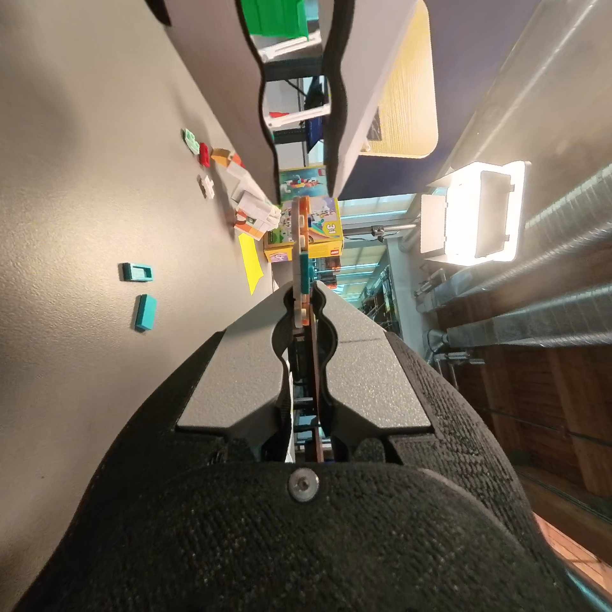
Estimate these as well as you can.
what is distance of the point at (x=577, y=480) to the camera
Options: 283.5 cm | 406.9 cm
283.5 cm
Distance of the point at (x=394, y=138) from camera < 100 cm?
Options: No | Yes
Yes
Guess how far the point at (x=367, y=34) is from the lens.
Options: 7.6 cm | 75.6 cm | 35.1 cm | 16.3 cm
7.6 cm
